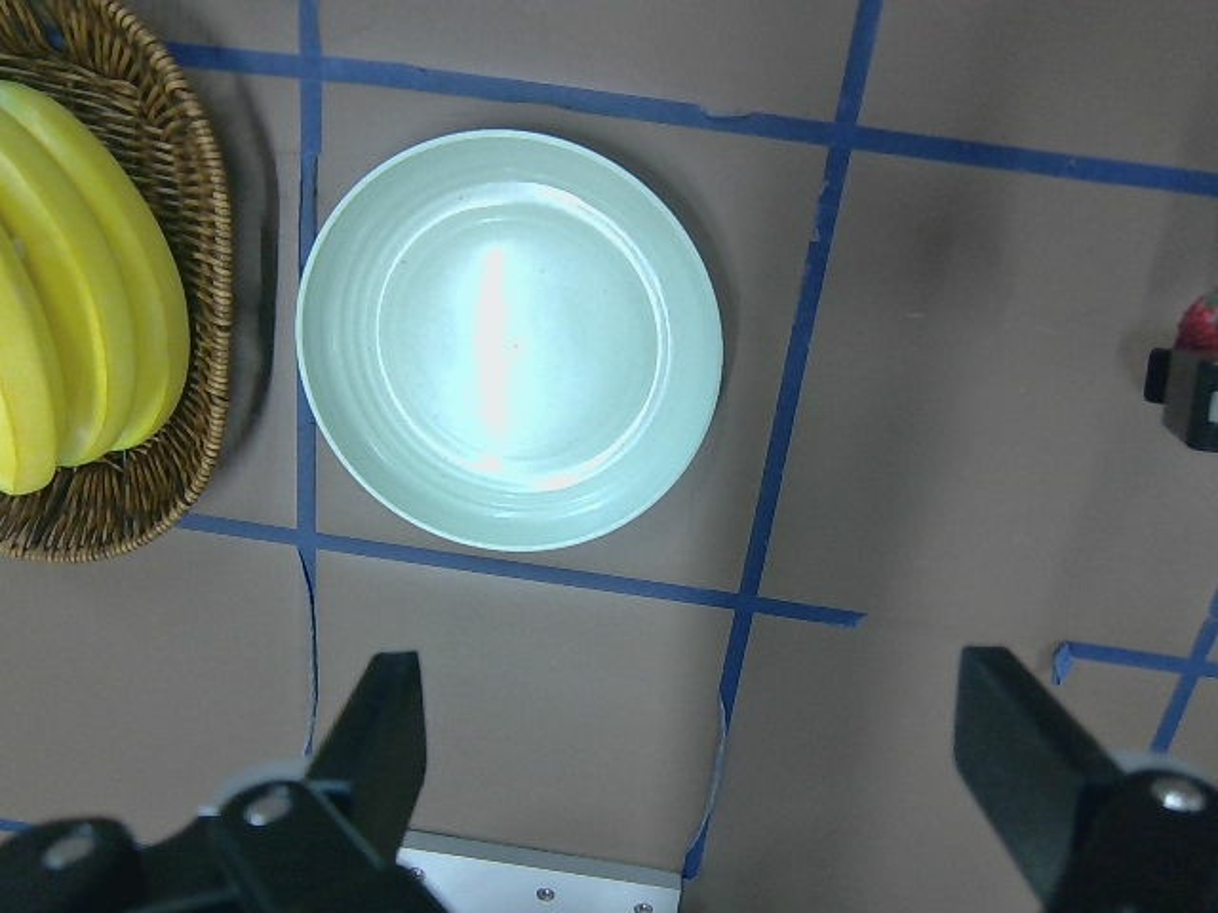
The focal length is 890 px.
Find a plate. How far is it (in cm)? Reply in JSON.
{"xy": [509, 341], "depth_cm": 42.2}
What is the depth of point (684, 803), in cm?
52.1
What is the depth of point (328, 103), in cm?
39.8
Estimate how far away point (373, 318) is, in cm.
42.0
